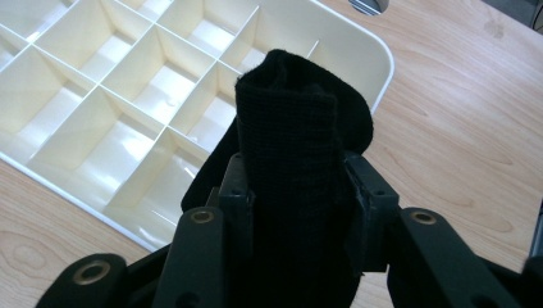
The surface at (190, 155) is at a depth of 23 cm.
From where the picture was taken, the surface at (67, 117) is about 18 cm away.
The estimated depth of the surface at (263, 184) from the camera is 8 cm.
